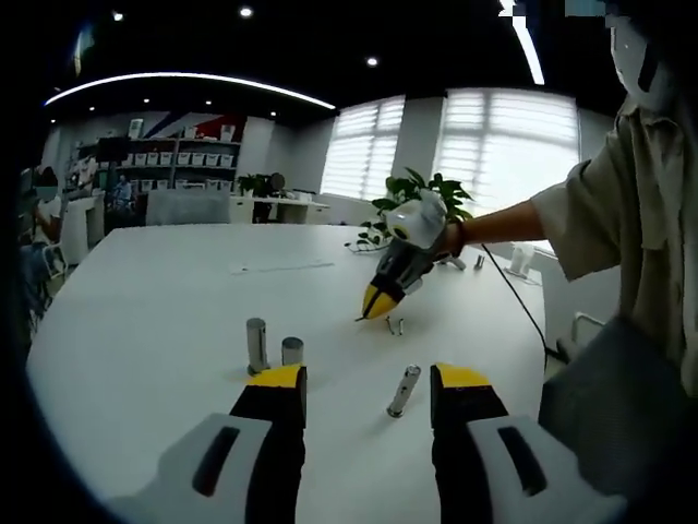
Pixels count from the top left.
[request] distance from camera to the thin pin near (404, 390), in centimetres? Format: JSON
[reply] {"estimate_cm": 18.7}
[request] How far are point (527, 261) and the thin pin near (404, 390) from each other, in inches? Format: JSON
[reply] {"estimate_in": 56.7}
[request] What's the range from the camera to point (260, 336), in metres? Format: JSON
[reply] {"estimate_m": 0.198}
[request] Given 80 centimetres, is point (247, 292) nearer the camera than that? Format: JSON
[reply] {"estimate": true}
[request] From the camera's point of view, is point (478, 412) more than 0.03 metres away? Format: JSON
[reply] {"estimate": true}
